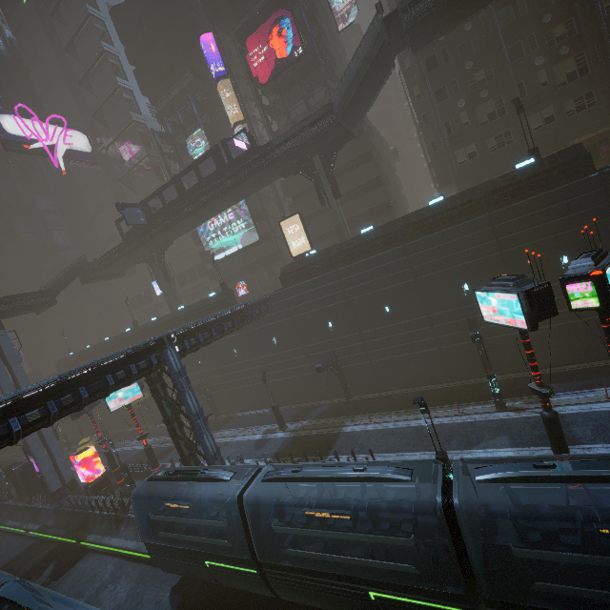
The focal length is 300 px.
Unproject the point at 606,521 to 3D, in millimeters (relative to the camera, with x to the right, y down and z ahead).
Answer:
(8322, 5982, 8414)

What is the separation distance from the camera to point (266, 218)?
135 ft

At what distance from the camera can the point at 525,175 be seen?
2028 cm

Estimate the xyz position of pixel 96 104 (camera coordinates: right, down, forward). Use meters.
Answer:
(-37.13, -35.77, 54.38)

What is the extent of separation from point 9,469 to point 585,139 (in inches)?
2692

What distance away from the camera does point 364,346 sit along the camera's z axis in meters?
27.7

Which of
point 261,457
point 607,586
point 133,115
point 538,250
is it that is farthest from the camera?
point 133,115

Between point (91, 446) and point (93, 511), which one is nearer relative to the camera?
point (93, 511)

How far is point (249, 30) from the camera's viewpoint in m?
35.3

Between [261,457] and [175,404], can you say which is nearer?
[175,404]

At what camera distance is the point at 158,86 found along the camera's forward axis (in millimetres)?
43750

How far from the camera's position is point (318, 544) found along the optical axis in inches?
519

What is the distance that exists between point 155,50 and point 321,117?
3349 cm

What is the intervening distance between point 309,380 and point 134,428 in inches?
1278

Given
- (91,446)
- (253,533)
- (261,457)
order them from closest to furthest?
1. (253,533)
2. (261,457)
3. (91,446)

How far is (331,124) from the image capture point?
2508 cm

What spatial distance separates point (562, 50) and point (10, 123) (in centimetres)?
7057

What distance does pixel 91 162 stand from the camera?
56.8 metres

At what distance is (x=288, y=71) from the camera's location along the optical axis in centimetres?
3584

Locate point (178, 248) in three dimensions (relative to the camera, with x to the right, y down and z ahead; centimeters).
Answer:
(-2257, -1013, 5450)

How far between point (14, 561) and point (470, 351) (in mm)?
40886

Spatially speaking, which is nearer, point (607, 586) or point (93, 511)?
point (607, 586)

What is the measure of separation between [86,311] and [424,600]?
81.9 metres
